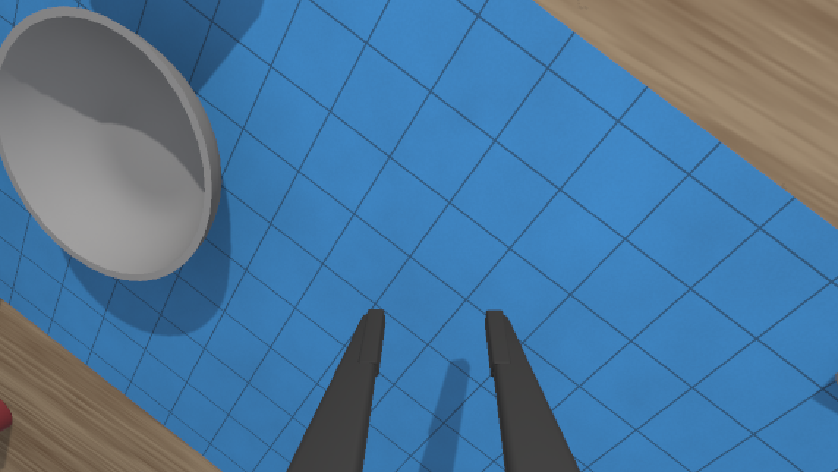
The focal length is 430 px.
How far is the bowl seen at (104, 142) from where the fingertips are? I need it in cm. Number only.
16.7
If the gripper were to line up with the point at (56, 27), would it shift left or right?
left
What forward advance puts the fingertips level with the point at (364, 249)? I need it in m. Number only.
0.037
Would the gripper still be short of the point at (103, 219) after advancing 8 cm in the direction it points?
No.
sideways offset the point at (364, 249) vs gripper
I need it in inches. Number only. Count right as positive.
-1.2
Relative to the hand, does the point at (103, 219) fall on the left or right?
left
